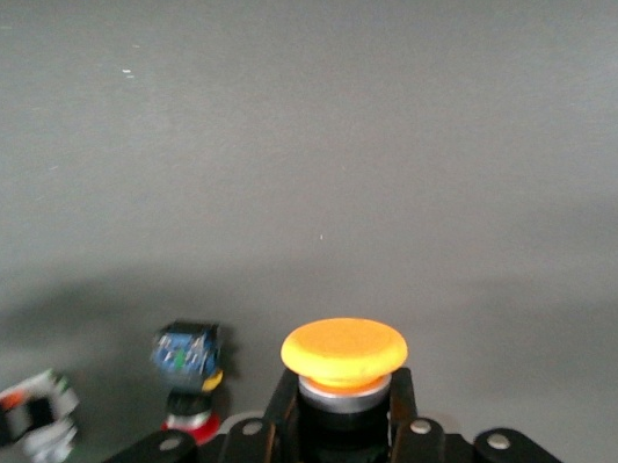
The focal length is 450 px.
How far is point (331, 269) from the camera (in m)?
0.301
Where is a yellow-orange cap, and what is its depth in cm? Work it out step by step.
Location: (344, 353)
Opposite edges: (281, 355), (406, 355)
Size in pixels = 406 - 281 = 125 px
Actual size ≈ 4.0 cm
Depth = focal length · actual size / size in pixels = 450 · 4.0 / 125 = 14.4 cm
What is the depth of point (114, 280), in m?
0.317
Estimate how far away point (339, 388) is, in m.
0.138
